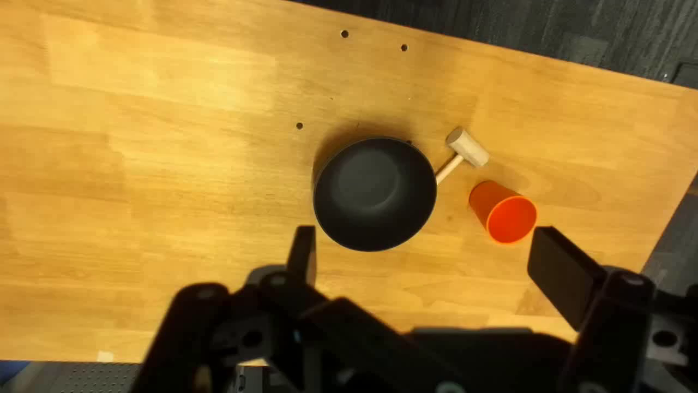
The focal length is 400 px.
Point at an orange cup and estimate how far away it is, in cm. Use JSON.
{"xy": [507, 222], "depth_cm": 61.5}
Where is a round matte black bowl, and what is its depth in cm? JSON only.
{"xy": [374, 197], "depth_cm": 61.0}
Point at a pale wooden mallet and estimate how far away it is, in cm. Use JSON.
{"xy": [461, 142], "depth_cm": 56.6}
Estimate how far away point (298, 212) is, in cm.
60.5
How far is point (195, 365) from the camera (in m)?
0.082
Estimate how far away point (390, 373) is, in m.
0.073
